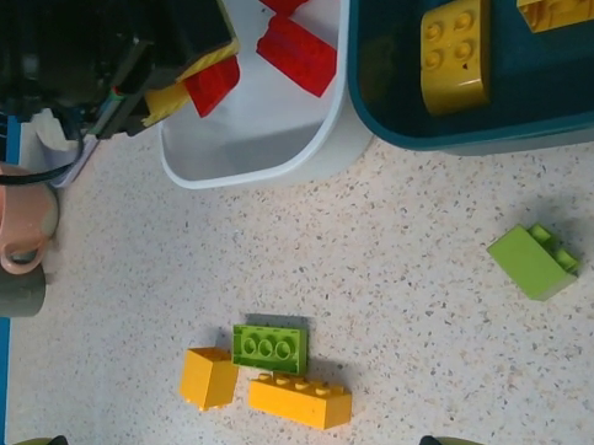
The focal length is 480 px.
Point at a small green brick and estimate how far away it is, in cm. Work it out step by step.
Pixel: (533, 258)
Endpoints: (513, 281), (556, 241)
Size in pixels = sqrt((556 - 513)**2 + (281 - 241)**2) = 59 px
True size ~ 2.8 cm
Depth = focal length * true size / size in pixels = 480 * 2.8 / 59 = 22.8 cm
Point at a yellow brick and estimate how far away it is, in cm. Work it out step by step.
Pixel: (456, 28)
Endpoints: (421, 52), (488, 52)
Size in pixels = 488 - 421 = 67 px
True size ~ 3.5 cm
Depth = focal length * true size / size in pixels = 480 * 3.5 / 67 = 25.1 cm
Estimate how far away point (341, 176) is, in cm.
33.0
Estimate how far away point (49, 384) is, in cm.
61.2
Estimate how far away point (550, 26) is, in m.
0.242
